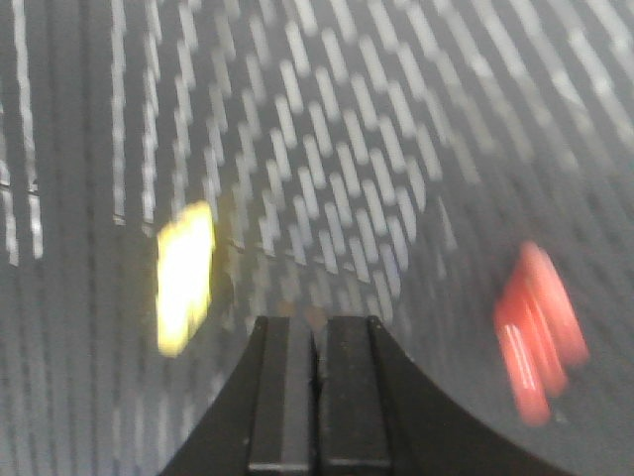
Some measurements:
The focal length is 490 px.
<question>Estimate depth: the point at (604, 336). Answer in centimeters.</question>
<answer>25.0</answer>
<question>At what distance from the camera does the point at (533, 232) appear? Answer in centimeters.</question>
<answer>24.0</answer>
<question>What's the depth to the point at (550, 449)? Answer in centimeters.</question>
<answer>28.9</answer>
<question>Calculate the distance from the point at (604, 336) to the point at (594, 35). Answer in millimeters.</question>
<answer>145</answer>
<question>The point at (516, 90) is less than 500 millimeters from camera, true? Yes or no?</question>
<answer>Yes.</answer>
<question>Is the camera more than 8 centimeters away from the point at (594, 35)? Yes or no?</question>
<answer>Yes.</answer>
